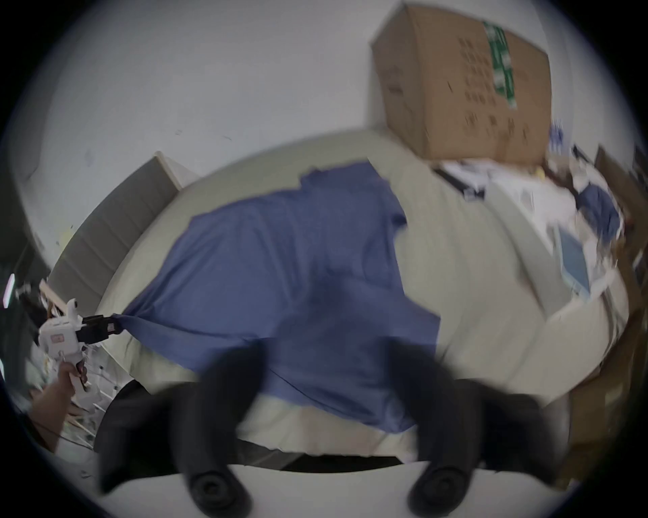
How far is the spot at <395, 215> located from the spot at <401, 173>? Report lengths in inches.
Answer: That's roughly 8.2 in.
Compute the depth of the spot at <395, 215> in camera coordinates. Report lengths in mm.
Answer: Approximately 306 mm.
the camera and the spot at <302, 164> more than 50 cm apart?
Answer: Yep.
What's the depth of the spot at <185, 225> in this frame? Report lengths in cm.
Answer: Estimated at 58.6 cm.
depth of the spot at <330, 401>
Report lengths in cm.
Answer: The depth is 16.4 cm.
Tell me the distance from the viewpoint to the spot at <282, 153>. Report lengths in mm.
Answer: Maybe 805 mm.
